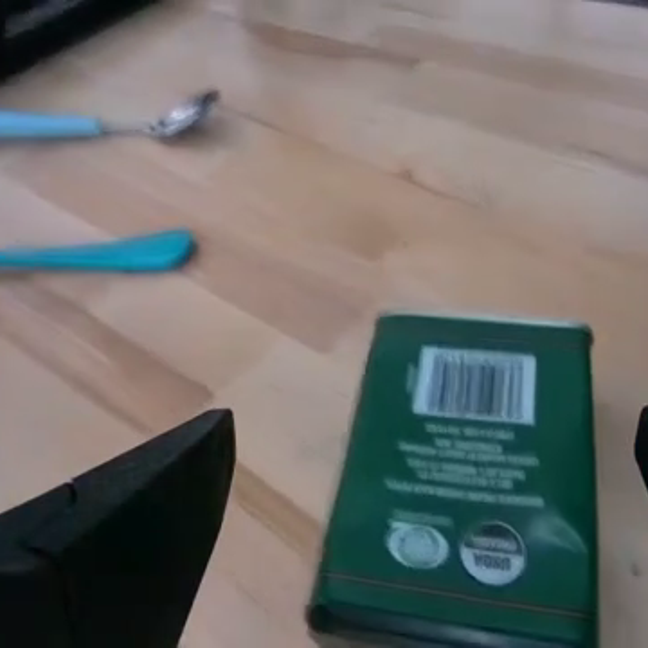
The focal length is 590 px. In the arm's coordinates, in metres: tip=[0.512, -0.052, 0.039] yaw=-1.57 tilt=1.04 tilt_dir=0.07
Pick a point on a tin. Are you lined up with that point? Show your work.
Tin: pixel (461, 477)
Where the gripper would land, going straight down: (446, 486)
Error right in the picture ≈ 0.004 m
Error up in the picture ≈ 0.002 m
Picture right, in the arm's axes = (cos(yaw), sin(yaw)) = (cos(-1.57), sin(-1.57)) = (0.001, -1.000)
Picture up, in the arm's axes = (-sin(yaw), cos(yaw)) = (1.000, 0.001)
Move = error right × picture right + error up × picture up = 0.004 × (0.001, -1.000) + 0.002 × (1.000, 0.001) = (0.002, -0.004) m
Target = tip + move = (0.512, -0.052) + (0.002, -0.004) = (0.514, -0.056) m
Distance to move = √(0.002² + (-0.004)²) = 0.004 m
Lined up (within 0.02 m)? 0.004 < 0.02, so yes
